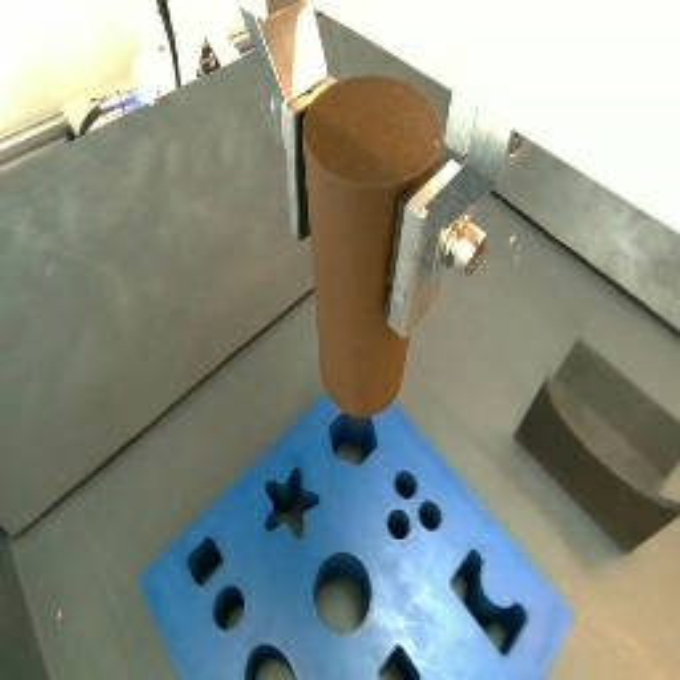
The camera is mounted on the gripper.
Of point <628, 325> and point <280, 62>, which one is farther from the camera?
point <628, 325>
What's the 3D distance point <492, 237> to point <280, 62>? Give it in centimetres. Digits only.
49.2
Which is nearest the camera out of point <492, 237> and point <633, 341>?
point <633, 341>
Do you think point <258, 543> or point <519, 306> is closer to the camera?
point <258, 543>
How far is point <519, 306> away from point <258, 543>? Give it in centimetres. Digits only.
36.6
Along the viewing direction, how far away is point <25, 466>? Give it in centimetres. Digits only.
36.3
